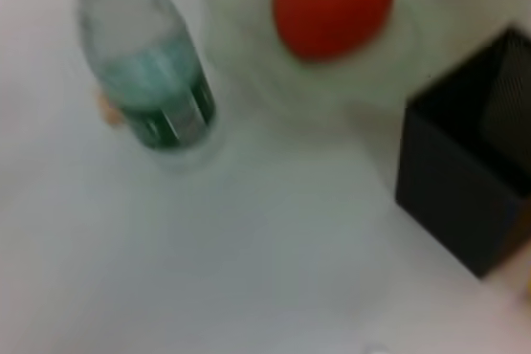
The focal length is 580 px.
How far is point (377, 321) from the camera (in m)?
0.33
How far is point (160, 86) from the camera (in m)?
0.33
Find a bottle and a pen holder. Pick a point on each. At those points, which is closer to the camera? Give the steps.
Bottle: at (145, 78), depth ≈ 32.1 cm
Pen holder: at (472, 175), depth ≈ 26.4 cm
Comparison: 26.4 < 32.1
Answer: pen holder
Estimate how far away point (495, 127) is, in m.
0.34
